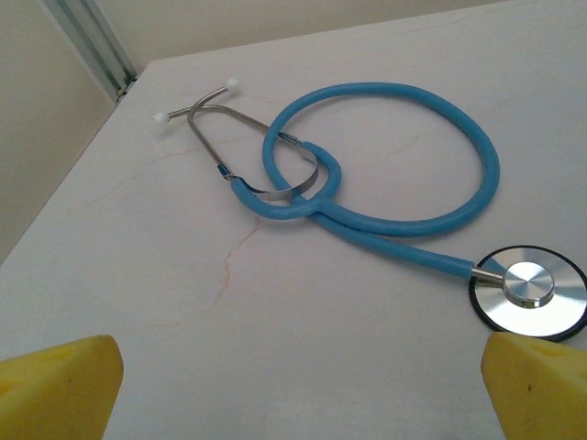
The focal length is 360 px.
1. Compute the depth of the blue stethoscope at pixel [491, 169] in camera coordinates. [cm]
20.5 cm
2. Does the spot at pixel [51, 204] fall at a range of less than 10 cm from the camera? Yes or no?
no
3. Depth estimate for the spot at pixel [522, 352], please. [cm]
7.8 cm
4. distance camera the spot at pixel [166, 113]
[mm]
341 mm
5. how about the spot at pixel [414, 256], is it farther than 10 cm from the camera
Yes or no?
yes
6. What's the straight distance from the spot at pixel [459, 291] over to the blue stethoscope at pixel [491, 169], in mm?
80 mm
